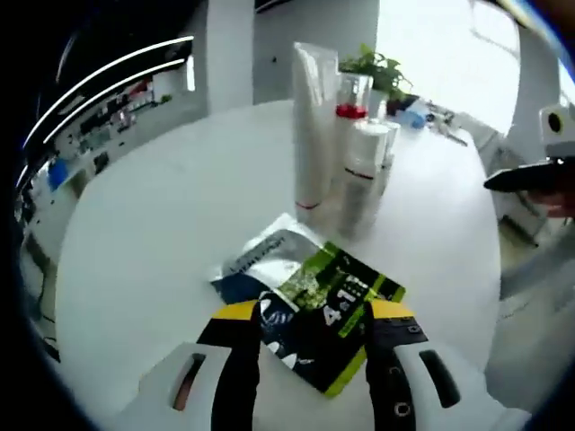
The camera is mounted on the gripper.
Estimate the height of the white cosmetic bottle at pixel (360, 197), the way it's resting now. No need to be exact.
12 cm.
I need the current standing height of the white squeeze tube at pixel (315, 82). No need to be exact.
17 cm.
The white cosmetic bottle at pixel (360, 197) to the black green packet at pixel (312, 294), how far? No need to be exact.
10 cm.
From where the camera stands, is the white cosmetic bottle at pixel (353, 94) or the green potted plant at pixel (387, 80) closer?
The white cosmetic bottle.
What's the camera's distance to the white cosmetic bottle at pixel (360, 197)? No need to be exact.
17 cm.
